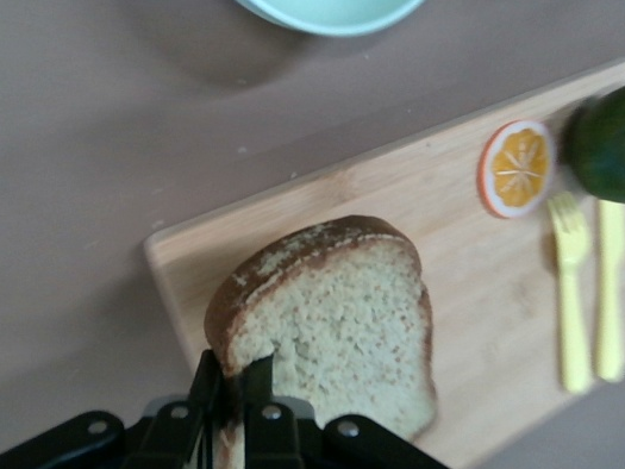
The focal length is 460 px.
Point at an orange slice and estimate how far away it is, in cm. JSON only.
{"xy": [517, 168], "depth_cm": 27.0}
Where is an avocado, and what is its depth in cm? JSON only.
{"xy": [612, 143], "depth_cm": 24.5}
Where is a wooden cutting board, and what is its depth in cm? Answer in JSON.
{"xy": [457, 269], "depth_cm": 27.7}
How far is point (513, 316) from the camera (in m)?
0.304
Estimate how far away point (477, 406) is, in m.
0.312
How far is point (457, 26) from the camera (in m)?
0.258
